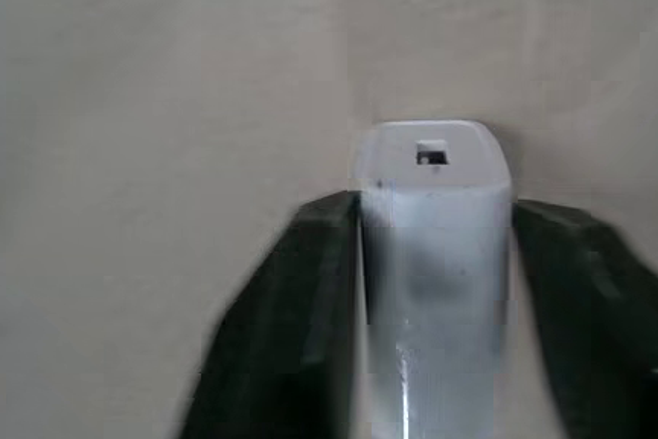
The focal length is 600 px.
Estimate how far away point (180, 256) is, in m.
0.130
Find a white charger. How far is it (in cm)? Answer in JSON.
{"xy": [431, 246], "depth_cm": 8.8}
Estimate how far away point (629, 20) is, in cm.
11.4
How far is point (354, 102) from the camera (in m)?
0.119
